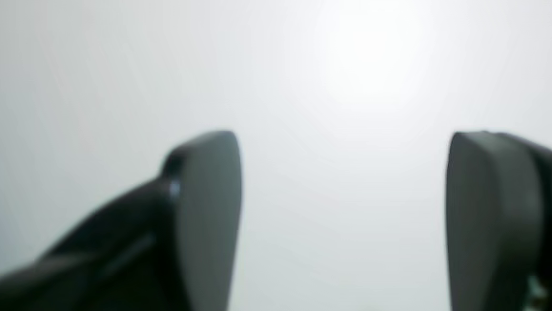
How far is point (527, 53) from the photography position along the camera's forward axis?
210 mm

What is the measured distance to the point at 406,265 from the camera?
0.20 meters

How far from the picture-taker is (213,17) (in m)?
0.24

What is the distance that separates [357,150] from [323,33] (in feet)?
0.18

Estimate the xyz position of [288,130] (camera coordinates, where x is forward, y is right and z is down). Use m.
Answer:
(0.220, 0.006, -0.010)

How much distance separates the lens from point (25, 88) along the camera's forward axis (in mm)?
247

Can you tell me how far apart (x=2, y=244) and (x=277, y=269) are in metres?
0.12

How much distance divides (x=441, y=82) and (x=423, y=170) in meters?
0.04

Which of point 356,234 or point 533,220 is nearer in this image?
point 533,220

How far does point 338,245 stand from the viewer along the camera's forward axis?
0.20 metres

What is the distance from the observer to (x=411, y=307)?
193 mm

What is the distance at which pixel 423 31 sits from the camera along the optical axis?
221mm

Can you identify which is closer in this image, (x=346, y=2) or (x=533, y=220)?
(x=533, y=220)

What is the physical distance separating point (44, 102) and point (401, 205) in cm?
16.1

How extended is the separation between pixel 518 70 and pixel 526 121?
0.075ft

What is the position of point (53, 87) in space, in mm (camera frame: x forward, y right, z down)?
(245, -95, -29)

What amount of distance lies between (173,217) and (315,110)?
144mm

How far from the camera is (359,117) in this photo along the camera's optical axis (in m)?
0.22

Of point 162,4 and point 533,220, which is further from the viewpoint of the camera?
point 162,4

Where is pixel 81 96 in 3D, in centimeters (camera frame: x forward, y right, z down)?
(24.1, -8.2, -2.5)

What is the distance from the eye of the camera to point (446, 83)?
21.3 centimetres
